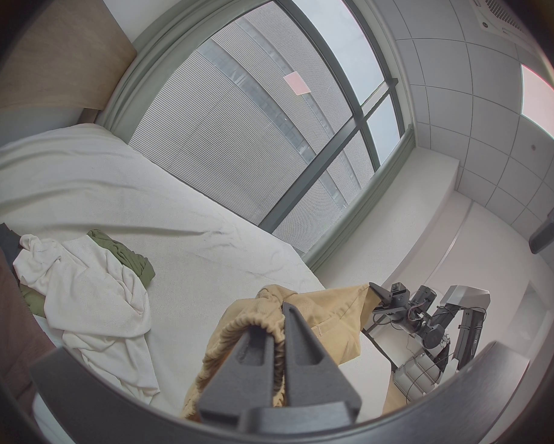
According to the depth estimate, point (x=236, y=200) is 134 cm from the camera.
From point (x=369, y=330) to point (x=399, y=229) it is 153 cm.
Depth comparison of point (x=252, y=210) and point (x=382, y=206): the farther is point (x=382, y=206).
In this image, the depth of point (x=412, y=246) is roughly 156 cm.
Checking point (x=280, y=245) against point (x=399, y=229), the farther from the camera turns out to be point (x=399, y=229).
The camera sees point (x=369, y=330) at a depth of 183 cm.
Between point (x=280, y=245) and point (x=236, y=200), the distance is 57 cm.
